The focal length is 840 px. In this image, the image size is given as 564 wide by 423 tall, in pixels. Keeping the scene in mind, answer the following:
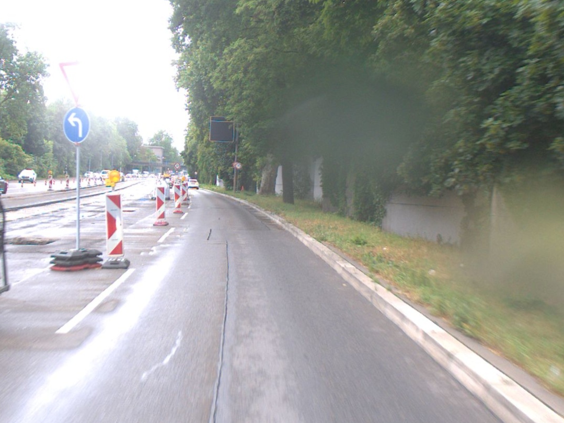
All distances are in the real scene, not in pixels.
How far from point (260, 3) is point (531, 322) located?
31714 millimetres

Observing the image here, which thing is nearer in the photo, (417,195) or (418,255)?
(418,255)

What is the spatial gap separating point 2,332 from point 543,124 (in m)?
7.79

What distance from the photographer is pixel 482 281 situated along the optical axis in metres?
12.1

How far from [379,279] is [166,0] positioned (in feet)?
113

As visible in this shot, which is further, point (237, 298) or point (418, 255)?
point (418, 255)

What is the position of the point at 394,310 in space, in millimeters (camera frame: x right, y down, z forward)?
(1305, 1084, 9815)

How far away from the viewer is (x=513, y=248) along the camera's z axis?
17123 millimetres

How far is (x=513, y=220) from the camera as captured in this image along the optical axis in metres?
17.2

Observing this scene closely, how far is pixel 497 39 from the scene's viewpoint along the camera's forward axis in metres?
12.6

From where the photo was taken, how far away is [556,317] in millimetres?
8866

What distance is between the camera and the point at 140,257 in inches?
660

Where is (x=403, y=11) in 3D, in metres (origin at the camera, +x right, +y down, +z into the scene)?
(2.31, -3.63, 15.95)

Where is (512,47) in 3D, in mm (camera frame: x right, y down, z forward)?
(3511, -2377, 12829)

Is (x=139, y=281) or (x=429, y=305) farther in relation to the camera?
(x=139, y=281)

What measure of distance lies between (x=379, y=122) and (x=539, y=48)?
10865mm

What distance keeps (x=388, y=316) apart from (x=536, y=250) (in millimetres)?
7683

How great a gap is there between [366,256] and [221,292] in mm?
3910

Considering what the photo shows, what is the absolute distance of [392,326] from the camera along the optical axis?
922 centimetres

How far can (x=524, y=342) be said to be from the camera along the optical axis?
7.09 metres

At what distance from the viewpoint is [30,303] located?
34.1 ft

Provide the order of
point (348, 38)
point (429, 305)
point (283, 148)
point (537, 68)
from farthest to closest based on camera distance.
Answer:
point (283, 148)
point (348, 38)
point (537, 68)
point (429, 305)

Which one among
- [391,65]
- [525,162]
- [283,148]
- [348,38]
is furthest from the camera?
[283,148]
